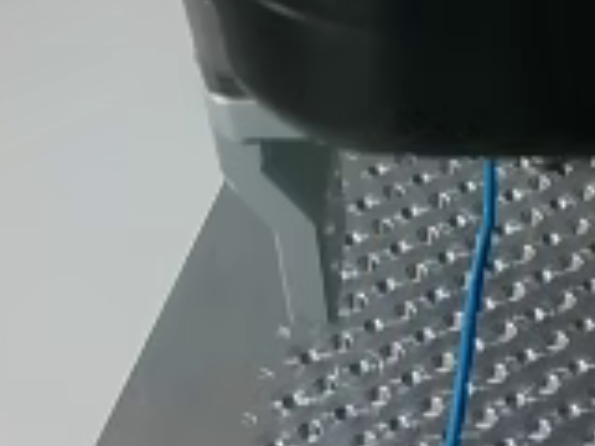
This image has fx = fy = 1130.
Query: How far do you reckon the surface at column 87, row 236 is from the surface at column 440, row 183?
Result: about 108.7 cm
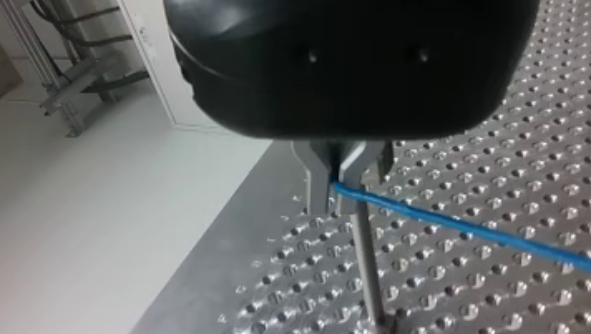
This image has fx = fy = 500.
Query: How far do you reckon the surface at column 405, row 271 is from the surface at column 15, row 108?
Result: about 245.0 cm
